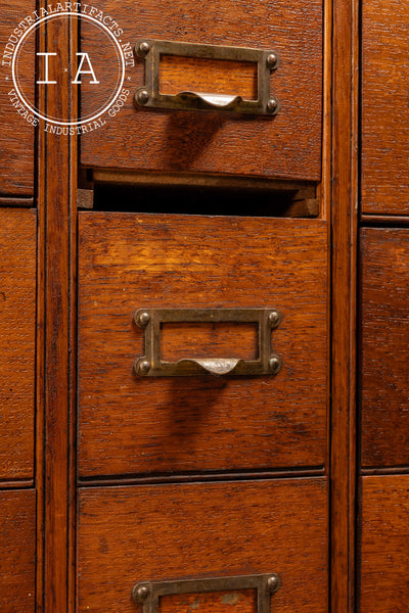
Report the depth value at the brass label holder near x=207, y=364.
0.584 m.
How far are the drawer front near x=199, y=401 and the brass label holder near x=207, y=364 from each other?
0.028 m.
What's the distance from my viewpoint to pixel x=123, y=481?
0.597 m.
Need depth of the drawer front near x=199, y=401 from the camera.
0.603 m.
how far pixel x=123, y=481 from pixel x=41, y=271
0.125 m.
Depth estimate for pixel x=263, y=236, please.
0.609 m.
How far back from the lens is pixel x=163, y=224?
0.595 m.
